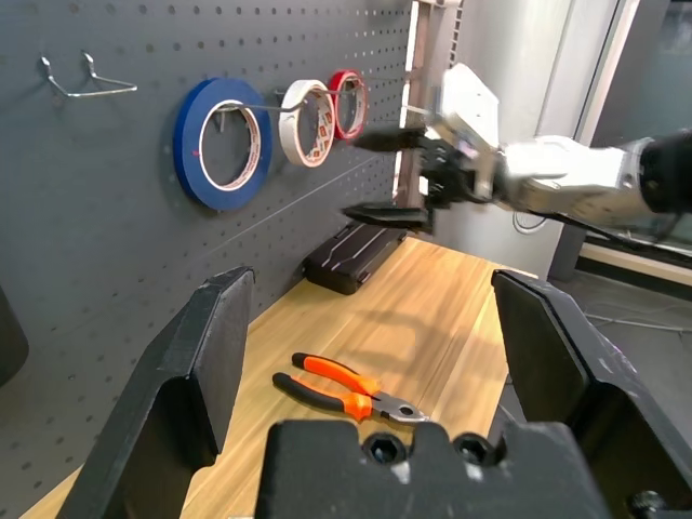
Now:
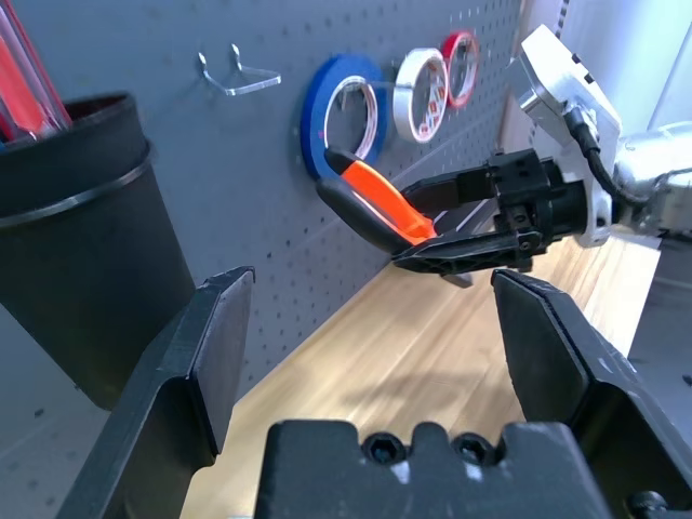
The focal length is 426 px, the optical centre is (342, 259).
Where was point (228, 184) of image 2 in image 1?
[85, 198]
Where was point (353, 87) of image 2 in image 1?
[230, 109]
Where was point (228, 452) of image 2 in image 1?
hidden
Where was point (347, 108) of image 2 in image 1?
[227, 132]
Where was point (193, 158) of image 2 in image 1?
[37, 167]
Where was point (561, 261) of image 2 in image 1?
[452, 286]
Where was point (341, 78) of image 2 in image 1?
[217, 100]
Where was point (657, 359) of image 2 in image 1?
hidden
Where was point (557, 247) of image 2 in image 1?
[449, 272]
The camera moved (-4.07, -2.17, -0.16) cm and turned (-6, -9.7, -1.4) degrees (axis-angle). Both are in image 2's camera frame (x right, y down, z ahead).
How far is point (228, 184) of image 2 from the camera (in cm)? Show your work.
In image 1: (85, 198)
Lens distortion: small
With the camera's turn undone = (85, 198) rotated by (6, 9.7, 1.4) degrees = (173, 153)
Parallax in x = 173 - 228 = -55 px
Pixels from centre = 173 - 342 = -169 px
Depth = (focal length * move right - pixels from centre * move ahead) / parallax = (426 * (-4.07) - (-169) * (-0.16)) / (-55) = (-1733.82 - 27.04) / (-55) = -1760.86 / (-55) = 32.0 cm
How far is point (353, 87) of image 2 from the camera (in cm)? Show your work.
In image 1: (230, 109)
Lens distortion: small
With the camera's turn undone = (230, 109) rotated by (6, 9.7, 1.4) degrees = (306, 60)
Parallax in x = 306 - 353 = -47 px
Pixels from centre = 306 - 342 = -36 px
Depth = (focal length * move right - pixels from centre * move ahead) / parallax = (426 * (-4.07) - (-36) * (-0.16)) / (-47) = (-1733.82 - 5.76) / (-47) = -1739.58 / (-47) = 37.0 cm
